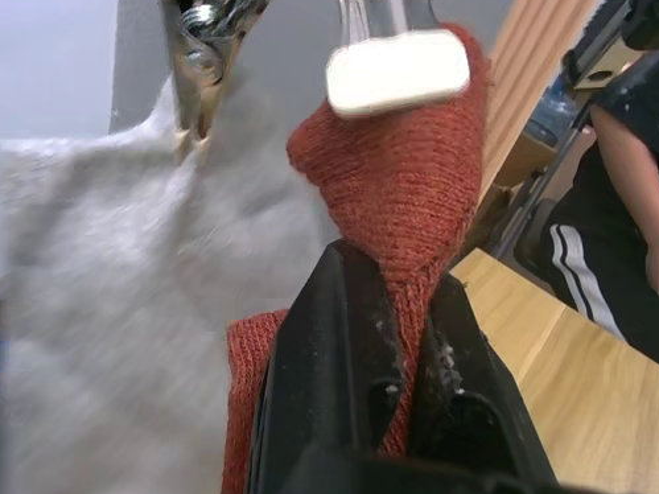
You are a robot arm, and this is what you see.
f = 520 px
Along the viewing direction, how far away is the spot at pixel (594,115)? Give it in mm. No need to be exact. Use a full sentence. Seen from the camera, the spot at pixel (594,115) lies at a depth of 864 mm.
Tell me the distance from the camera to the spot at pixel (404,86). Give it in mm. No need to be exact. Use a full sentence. Along the camera's viewing axis, the spot at pixel (404,86) is 79 mm out.
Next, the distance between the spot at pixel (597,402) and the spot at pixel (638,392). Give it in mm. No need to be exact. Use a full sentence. The spot at pixel (597,402) and the spot at pixel (638,392) sit about 35 mm from each other.
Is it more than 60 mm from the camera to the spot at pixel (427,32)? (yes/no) yes
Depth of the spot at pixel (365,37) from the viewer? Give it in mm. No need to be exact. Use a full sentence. By my estimate, the spot at pixel (365,37) is 85 mm from the camera.
